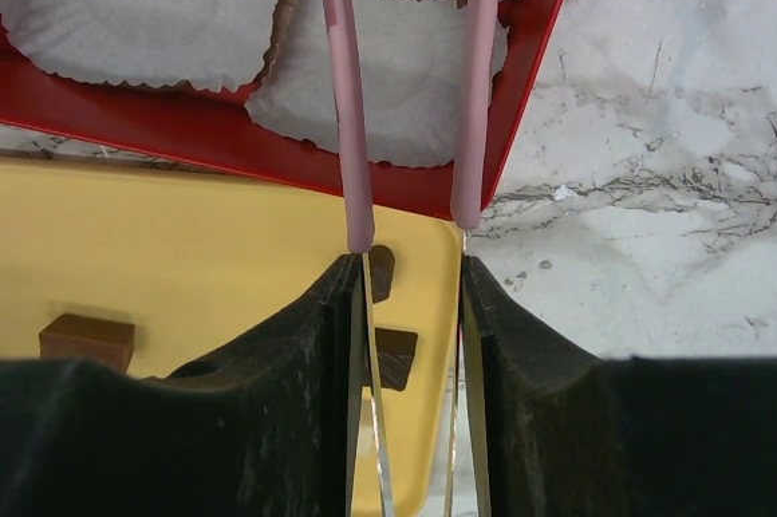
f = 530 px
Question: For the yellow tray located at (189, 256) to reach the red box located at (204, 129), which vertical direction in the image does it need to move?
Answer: up

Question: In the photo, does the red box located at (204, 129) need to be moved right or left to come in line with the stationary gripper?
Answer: right

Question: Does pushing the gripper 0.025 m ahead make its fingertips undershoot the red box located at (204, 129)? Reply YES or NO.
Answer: YES.

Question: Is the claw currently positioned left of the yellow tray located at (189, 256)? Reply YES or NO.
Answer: NO.

